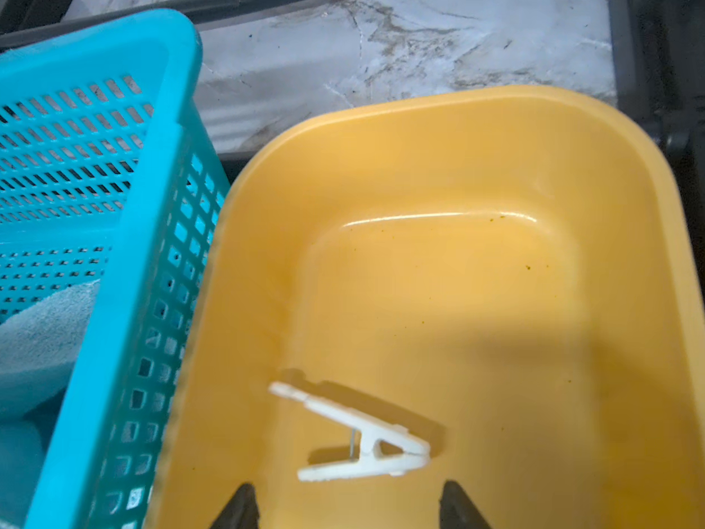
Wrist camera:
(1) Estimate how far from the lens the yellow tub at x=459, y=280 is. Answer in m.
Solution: 0.183 m.
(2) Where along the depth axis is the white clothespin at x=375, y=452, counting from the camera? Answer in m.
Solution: 0.162 m.
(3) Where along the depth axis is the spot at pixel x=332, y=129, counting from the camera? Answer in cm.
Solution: 16.9 cm.
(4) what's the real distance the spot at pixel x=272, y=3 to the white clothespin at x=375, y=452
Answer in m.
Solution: 0.306 m.
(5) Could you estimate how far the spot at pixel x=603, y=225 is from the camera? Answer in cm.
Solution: 14.7 cm.
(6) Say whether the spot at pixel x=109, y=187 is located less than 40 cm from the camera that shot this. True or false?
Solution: True.
